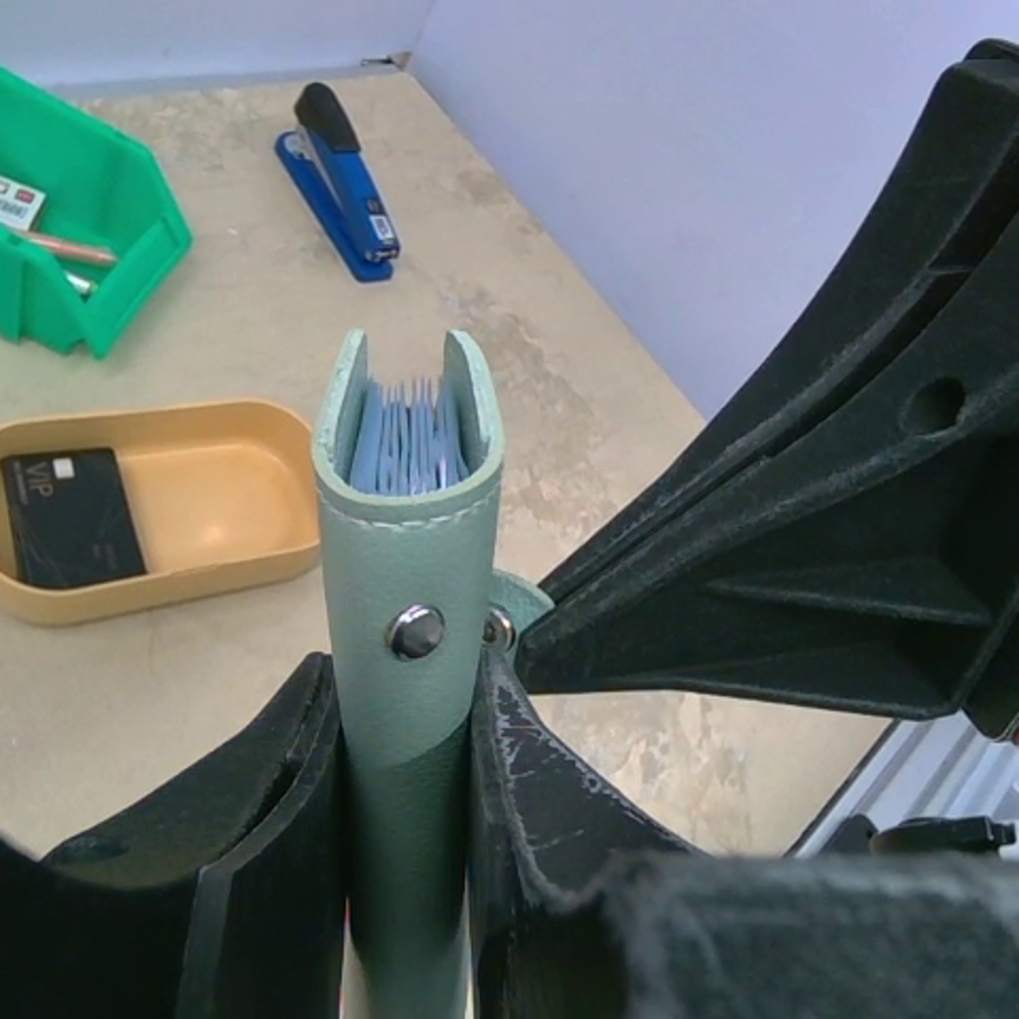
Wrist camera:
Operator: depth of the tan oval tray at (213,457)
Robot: It's 53.7 centimeters away.
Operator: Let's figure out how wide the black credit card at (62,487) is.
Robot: That'd be about 5.4 centimeters.
